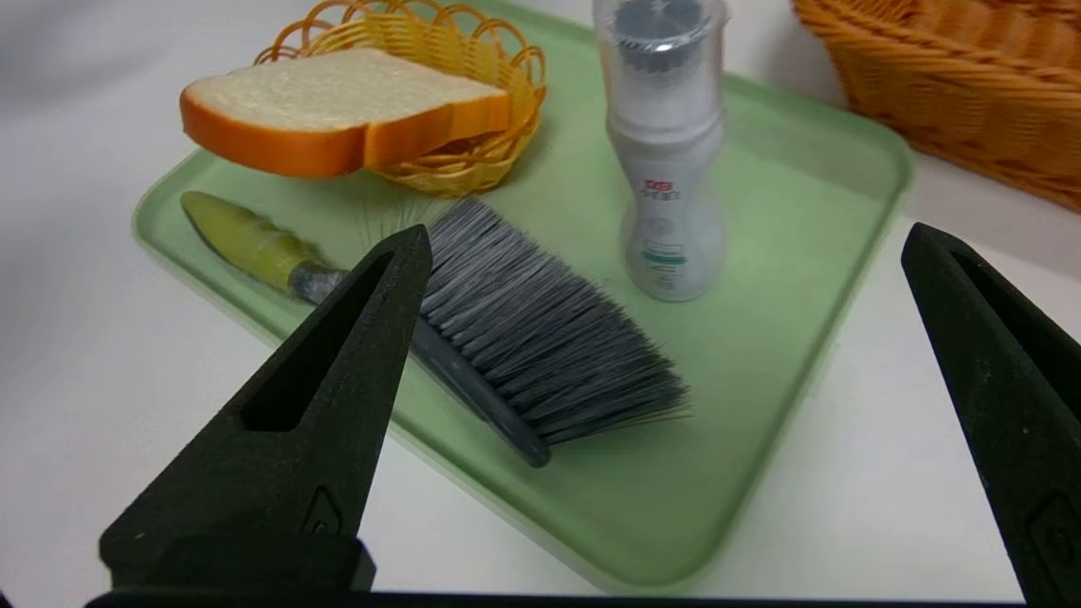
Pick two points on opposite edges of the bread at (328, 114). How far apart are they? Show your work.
Real size ~ 14.5 cm
Edge pixels: (189, 137), (495, 88)
Apparent size = sqrt((495 - 189)**2 + (137 - 88)**2) = 310 px
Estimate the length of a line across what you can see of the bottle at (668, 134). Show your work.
Real size ~ 3.9 cm
Edge pixels: (610, 141), (723, 129)
Apparent size = sqrt((723 - 610)**2 + (141 - 129)**2) = 114 px
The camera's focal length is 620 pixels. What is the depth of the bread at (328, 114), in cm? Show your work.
Distance = focal length * real size / apparent size = 620 * 14.5 / 310 = 29.0 cm
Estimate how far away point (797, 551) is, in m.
0.238
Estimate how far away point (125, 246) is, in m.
0.359
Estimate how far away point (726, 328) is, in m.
0.292
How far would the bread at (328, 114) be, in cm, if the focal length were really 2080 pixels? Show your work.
Distance = focal length * real size / apparent size = 2080 * 14.5 / 310 = 97.3 cm
